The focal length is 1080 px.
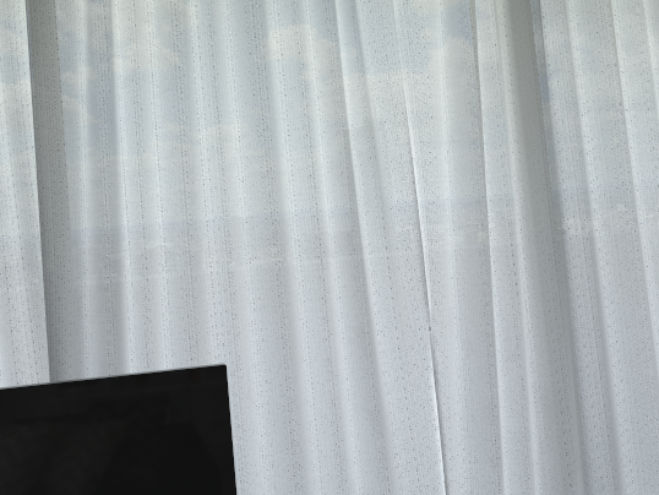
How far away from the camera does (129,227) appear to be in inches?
122

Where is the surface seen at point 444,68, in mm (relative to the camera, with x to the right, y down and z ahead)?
(353, -551, 3331)

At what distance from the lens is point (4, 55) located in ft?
9.83

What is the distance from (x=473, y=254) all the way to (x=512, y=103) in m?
0.49

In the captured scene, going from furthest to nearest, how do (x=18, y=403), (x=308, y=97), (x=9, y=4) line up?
(x=308, y=97)
(x=9, y=4)
(x=18, y=403)

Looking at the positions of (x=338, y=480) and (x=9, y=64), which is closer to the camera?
(x=9, y=64)

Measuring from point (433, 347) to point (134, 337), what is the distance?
0.87 meters

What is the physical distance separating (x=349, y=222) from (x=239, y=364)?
514 mm

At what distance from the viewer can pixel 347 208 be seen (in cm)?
319

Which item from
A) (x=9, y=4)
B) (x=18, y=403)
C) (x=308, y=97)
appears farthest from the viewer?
(x=308, y=97)

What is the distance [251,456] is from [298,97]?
3.39 feet

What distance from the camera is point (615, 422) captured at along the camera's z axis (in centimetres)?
347

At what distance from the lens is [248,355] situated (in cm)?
319

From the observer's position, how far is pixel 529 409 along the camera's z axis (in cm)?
340

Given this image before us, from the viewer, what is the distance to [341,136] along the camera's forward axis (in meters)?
3.17

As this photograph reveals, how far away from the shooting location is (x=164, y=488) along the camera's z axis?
1.79m

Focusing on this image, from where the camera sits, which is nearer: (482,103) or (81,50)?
(81,50)

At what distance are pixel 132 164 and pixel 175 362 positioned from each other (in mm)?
573

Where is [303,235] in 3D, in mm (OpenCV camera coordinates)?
(-78, -35, 3220)

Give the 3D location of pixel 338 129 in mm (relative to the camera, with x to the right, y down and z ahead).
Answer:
(28, -345, 3170)

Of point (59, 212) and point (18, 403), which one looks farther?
point (59, 212)

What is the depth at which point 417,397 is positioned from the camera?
3.28 metres

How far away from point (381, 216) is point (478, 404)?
0.62 m
